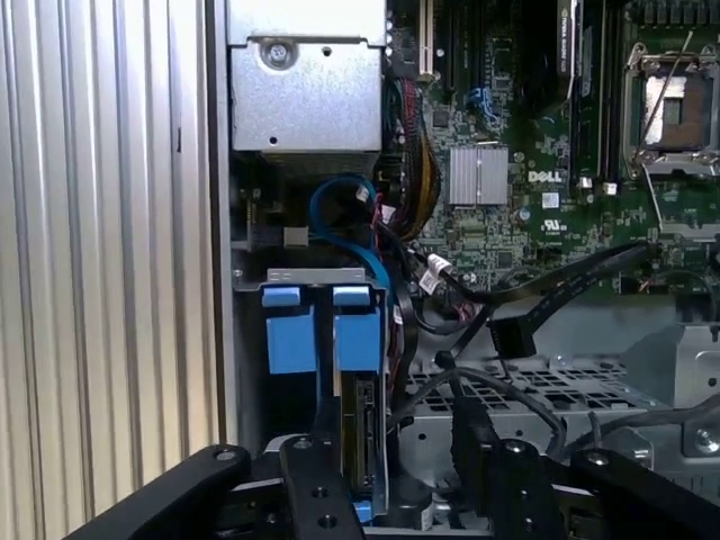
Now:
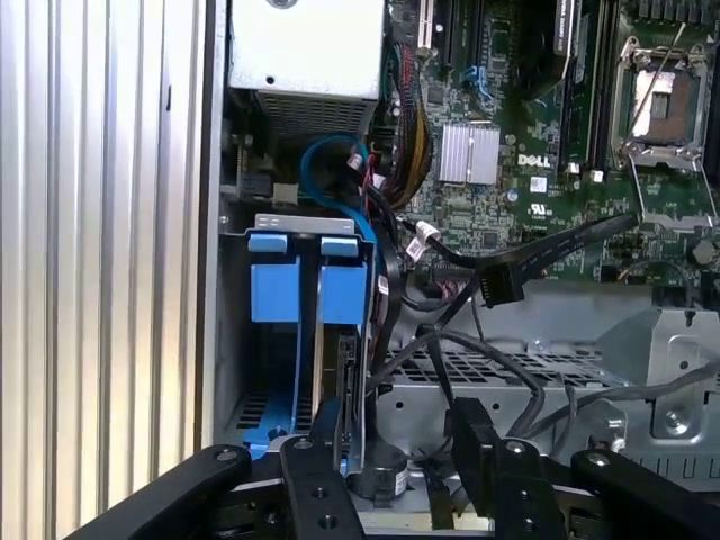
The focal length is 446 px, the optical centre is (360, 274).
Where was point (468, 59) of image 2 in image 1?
[471, 80]
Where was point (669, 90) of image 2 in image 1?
[681, 94]
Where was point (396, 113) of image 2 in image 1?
[402, 140]
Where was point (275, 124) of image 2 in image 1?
[281, 169]
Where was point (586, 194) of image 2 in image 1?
[600, 206]
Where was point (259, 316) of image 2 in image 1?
[277, 369]
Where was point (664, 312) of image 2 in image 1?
[687, 328]
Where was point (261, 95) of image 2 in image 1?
[265, 154]
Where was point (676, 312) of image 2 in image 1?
[700, 328]
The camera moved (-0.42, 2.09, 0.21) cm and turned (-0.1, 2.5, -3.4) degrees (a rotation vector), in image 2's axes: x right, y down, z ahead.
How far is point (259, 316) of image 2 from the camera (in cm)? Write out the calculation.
Same point in image 1: (277, 369)
Lens distortion: small
Without the rotation = (277, 369) rotated by (0.1, -2.5, 3.4) degrees = (251, 363)
Shift in y = 363 - 316 = 47 px
Pixels from centre = 363 - 274 = 89 px
Depth = (focal length * move down - pixels from centre * move ahead) / shift = (446 * 2.09 - 89 * 0.21) / 47 = (932.14 - 18.69) / 47 = 913.45 / 47 = 19.4 cm
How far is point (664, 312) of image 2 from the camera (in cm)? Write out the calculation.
Same point in image 1: (687, 328)
Lens distortion: small
Without the rotation = (687, 328) rotated by (0.1, -2.5, 3.4) degrees = (654, 344)
Shift in y = 344 - 312 = 32 px
Pixels from centre = 344 - 274 = 70 px
Depth = (focal length * move down - pixels from centre * move ahead) / shift = (446 * 2.09 - 70 * 0.21) / 32 = (932.14 - 14.7) / 32 = 917.44 / 32 = 28.7 cm
